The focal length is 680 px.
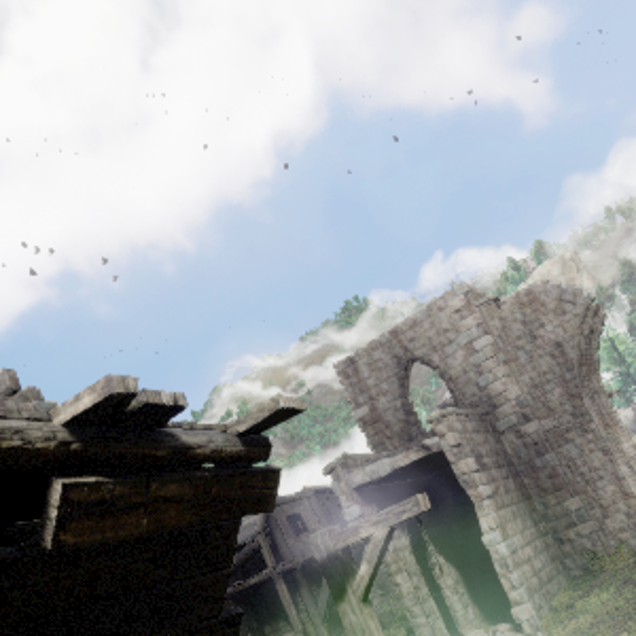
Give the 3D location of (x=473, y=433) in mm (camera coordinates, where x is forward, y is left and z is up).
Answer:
(21174, -4884, -3798)

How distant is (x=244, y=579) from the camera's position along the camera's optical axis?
27.0 meters

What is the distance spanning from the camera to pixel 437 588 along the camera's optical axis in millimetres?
23563

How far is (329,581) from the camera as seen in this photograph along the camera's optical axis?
7.43 m

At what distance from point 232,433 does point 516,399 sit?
1894cm

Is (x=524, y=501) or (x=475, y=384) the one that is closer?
(x=524, y=501)

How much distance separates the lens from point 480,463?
2015 cm

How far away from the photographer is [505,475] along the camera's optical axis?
2144cm

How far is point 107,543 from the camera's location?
4.49 m

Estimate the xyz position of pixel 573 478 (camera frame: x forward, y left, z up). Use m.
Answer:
(22.15, -8.44, -5.46)

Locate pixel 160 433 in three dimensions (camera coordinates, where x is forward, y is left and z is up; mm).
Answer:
(5074, 1212, -918)

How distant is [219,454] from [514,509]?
16.9 metres

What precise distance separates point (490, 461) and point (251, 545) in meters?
11.4

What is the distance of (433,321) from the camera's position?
83.0 ft

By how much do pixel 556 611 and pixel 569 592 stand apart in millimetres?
794

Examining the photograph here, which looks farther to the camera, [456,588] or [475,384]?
[475,384]

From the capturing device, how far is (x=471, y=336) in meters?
24.4

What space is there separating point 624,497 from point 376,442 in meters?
8.77

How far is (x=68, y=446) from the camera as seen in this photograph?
13.8 feet

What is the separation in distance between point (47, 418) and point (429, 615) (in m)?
17.9
